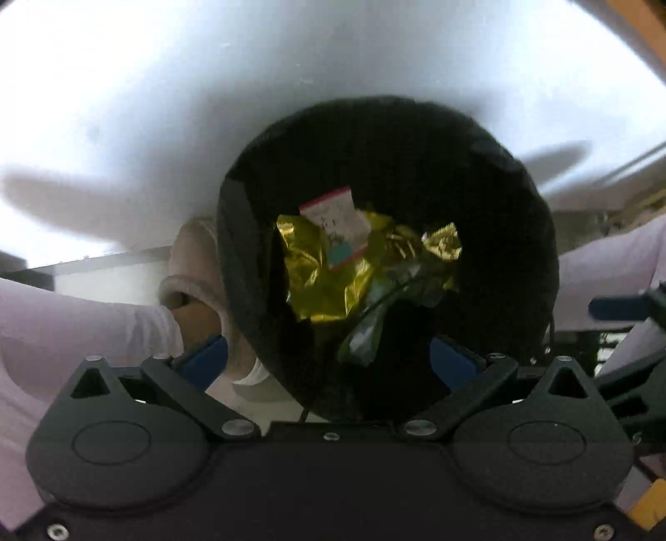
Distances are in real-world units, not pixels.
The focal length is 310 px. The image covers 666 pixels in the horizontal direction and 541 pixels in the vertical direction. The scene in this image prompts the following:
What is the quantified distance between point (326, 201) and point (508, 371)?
269mm

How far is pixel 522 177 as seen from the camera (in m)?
0.251

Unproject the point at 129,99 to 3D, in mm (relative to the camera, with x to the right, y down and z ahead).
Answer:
(-152, -126, 178)

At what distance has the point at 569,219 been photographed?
70.6cm

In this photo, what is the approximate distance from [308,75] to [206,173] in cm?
17.4

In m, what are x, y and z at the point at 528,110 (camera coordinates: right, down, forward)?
(0.227, -0.176, 0.274)

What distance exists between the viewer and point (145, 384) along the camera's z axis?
0.076 meters

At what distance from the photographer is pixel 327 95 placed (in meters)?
0.238

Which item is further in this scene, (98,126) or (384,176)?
(384,176)

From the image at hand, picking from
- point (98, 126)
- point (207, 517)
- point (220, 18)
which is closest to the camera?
point (207, 517)

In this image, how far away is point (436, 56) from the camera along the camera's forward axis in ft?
0.652

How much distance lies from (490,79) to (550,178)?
378 millimetres

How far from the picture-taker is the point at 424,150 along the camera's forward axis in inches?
11.58

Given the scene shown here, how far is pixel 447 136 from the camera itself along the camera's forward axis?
0.903 feet

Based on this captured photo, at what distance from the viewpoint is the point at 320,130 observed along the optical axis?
0.257 meters

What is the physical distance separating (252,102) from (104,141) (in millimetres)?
143

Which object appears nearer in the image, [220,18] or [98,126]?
[220,18]

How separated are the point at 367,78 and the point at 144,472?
269 millimetres

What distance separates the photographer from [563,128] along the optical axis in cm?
30.8

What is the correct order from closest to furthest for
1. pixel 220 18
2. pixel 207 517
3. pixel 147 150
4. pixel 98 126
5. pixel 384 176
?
pixel 207 517 → pixel 220 18 → pixel 98 126 → pixel 147 150 → pixel 384 176

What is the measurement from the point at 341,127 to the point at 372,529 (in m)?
0.280

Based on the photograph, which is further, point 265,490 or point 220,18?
point 220,18

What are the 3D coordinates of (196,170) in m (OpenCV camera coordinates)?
(-0.146, -0.103, 0.313)
